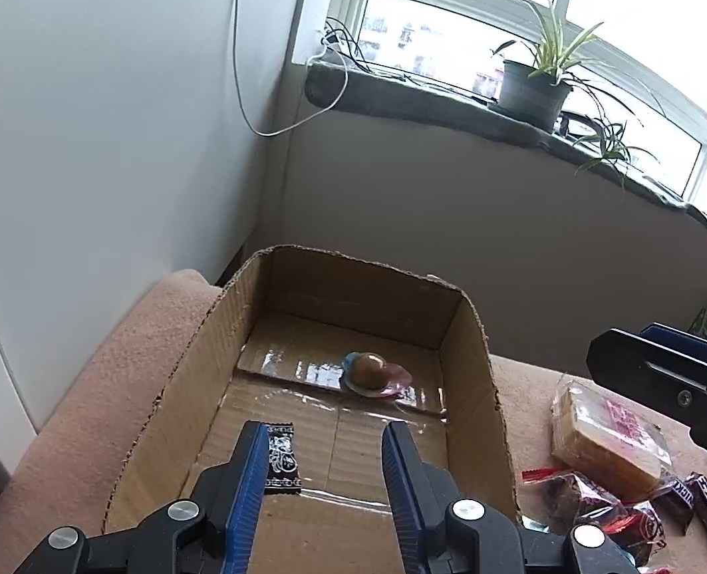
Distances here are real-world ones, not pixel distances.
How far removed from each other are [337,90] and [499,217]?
0.374 metres

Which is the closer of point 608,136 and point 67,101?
point 67,101

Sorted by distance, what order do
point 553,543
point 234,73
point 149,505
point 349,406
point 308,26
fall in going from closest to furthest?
point 553,543 → point 149,505 → point 349,406 → point 234,73 → point 308,26

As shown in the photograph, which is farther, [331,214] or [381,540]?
[331,214]

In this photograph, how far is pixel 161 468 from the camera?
164 mm

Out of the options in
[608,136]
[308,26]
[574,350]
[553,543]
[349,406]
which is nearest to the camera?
[553,543]

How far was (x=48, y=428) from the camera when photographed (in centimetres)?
19.3

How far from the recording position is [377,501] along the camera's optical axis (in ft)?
0.697

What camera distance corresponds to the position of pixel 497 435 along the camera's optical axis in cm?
20.5

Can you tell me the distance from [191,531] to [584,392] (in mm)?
335

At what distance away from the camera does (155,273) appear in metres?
0.365

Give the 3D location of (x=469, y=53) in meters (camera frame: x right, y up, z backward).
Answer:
(0.426, 0.847, -1.263)

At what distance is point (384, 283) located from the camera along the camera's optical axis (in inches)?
12.78

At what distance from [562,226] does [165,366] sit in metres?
0.744

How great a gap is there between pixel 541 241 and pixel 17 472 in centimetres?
84.6

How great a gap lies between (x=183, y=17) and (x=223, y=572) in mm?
363

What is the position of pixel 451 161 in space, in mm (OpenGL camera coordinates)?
(177, 226, -698)

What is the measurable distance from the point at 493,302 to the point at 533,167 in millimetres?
296

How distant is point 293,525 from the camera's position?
0.612 ft

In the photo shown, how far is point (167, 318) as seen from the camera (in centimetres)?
31.0

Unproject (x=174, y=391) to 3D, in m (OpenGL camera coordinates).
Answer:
(-0.088, -0.050, -0.182)

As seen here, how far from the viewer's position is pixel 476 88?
132.0 centimetres

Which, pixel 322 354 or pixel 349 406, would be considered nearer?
pixel 349 406
